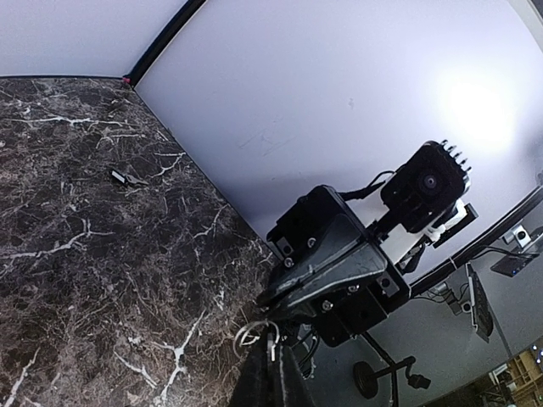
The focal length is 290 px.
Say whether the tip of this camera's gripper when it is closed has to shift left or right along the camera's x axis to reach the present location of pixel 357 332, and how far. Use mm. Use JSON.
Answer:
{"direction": "right", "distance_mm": 63}

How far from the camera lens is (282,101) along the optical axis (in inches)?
27.69

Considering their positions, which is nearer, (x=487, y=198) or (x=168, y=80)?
(x=487, y=198)

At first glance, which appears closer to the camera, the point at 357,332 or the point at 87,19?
the point at 357,332

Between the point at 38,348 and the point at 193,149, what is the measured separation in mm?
665

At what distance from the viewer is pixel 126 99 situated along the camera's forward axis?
2.173 ft

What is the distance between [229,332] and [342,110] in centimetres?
55.3

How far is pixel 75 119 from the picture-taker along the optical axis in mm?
480

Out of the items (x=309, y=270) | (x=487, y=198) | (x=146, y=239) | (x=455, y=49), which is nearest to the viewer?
(x=309, y=270)

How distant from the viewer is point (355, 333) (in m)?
0.19

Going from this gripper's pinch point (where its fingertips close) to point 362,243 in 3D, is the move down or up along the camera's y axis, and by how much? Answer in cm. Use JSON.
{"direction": "up", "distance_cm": 3.0}

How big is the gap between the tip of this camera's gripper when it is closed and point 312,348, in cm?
57.5

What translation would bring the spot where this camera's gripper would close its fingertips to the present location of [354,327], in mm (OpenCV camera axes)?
(60, 32, 93)

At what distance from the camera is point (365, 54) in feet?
2.01

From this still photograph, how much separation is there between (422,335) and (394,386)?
0.28m

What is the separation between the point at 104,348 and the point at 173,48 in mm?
778

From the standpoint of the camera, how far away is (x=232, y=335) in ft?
1.52

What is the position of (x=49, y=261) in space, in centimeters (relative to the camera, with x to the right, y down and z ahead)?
(-27.6, 7.3, 30.0)

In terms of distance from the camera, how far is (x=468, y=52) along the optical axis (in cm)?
52.6

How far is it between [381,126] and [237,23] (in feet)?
1.51

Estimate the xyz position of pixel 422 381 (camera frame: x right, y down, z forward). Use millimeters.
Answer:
(375, 419, 535)

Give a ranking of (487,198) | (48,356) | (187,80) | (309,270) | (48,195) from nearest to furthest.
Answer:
(309,270) → (48,356) → (48,195) → (487,198) → (187,80)

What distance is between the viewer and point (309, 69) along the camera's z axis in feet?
2.17

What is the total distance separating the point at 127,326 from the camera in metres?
0.34

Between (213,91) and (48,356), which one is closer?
(48,356)

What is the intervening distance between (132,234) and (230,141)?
41.5 centimetres

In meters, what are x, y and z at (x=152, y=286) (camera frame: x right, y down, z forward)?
(-0.171, 0.124, 0.412)
